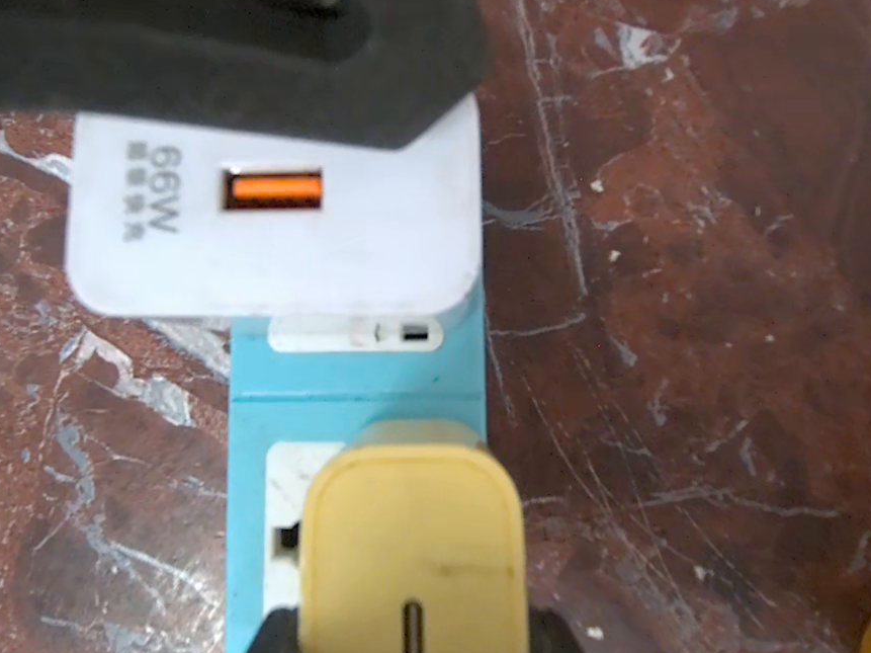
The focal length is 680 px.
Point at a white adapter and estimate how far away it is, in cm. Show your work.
Pixel: (211, 221)
Endpoints: (69, 220), (481, 205)
Apparent span = √((481 − 69)² + (220 − 205)²) = 412 px
Actual span ≈ 5.0 cm
Distance = focal length × actual span ÷ apparent span = 680 × 5.0 ÷ 412 = 8.3 cm
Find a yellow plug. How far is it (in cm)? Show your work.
Pixel: (414, 524)
Endpoints: (300, 635), (526, 630)
Apparent span = √((526 − 300)² + (635 − 630)²) = 226 px
Actual span ≈ 2.7 cm
Distance = focal length × actual span ÷ apparent span = 680 × 2.7 ÷ 226 = 8.1 cm
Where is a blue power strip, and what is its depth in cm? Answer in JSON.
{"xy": [299, 398], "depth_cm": 12.4}
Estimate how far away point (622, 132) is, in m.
0.160
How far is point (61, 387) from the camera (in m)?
0.167
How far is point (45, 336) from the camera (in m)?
0.169
